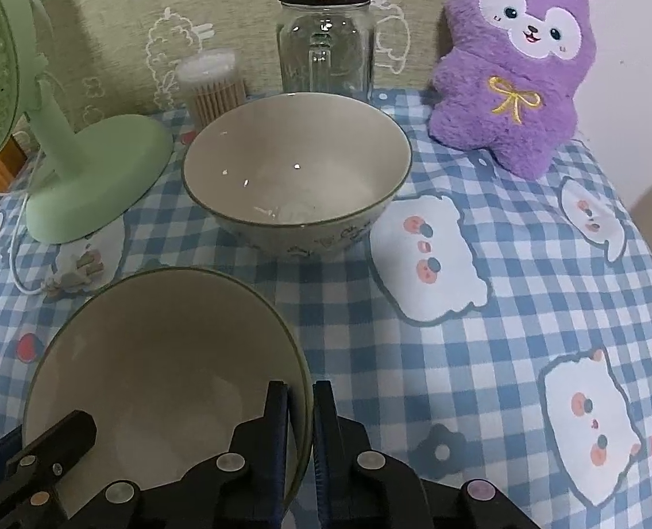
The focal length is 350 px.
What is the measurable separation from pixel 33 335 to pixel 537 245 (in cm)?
38.9

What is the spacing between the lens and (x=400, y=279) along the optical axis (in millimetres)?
217

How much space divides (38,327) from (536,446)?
348mm

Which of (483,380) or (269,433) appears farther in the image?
(483,380)

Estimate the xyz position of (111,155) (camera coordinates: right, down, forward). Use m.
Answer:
(-0.196, -0.108, 0.276)

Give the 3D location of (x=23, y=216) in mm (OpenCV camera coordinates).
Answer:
(-310, -62, 266)

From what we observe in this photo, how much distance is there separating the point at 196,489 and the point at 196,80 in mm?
293

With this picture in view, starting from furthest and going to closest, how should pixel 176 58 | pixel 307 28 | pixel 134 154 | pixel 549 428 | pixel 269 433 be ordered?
pixel 176 58 → pixel 134 154 → pixel 307 28 → pixel 549 428 → pixel 269 433

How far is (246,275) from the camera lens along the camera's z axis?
0.728 feet

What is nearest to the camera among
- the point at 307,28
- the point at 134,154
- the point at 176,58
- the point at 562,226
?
the point at 307,28

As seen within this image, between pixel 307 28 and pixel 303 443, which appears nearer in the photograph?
pixel 303 443

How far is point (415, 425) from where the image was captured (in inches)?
6.65

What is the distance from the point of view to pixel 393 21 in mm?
284

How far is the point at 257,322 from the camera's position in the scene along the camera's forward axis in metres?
0.13

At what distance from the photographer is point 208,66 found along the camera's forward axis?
0.26m

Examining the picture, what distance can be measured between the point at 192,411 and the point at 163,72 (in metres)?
0.34

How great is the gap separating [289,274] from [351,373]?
7.4cm

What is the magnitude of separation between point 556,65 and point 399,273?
8.69 inches

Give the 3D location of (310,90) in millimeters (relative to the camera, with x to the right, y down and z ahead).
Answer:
(-9, -130, 242)

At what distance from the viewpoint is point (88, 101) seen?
0.32 metres

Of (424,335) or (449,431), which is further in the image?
(424,335)

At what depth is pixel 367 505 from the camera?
0.203 feet

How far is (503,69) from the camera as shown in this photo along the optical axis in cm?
22.3
